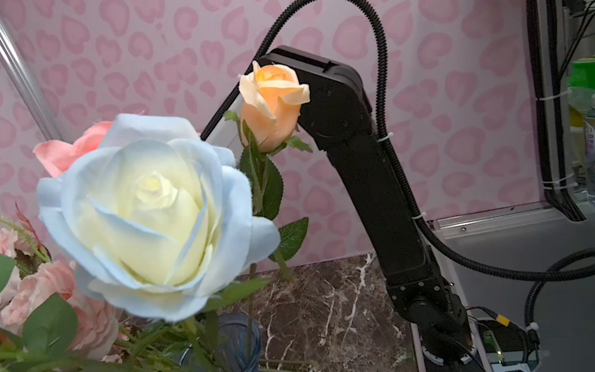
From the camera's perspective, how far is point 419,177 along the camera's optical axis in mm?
783

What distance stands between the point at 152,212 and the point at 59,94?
0.90 m

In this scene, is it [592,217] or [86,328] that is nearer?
[86,328]

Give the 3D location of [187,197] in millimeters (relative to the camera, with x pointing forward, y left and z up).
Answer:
(124, 40, -4)

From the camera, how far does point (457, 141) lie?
0.74m

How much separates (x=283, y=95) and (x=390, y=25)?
0.52 meters

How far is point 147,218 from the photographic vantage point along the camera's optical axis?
11.6 centimetres

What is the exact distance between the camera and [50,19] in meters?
0.73

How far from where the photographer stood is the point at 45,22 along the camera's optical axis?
737 mm

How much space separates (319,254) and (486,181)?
38.1 cm

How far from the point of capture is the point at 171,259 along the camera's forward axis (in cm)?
11.4

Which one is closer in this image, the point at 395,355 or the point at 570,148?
the point at 395,355

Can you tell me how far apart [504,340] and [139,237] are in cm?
55.5

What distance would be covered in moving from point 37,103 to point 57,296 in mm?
814

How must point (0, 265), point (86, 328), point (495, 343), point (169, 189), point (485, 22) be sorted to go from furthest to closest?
point (485, 22), point (495, 343), point (86, 328), point (0, 265), point (169, 189)

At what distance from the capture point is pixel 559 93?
64.8cm

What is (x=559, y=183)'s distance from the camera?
70.8 cm

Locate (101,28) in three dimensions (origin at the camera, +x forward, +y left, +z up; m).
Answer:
(0.731, 0.428, 0.320)

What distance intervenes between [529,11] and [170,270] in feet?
2.27

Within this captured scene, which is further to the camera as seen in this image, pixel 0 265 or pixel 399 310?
pixel 399 310

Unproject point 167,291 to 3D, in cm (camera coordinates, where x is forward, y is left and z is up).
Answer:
(11.0, 4.3, -3.2)

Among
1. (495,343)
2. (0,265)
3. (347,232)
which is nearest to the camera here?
(0,265)

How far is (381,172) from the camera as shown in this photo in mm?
396
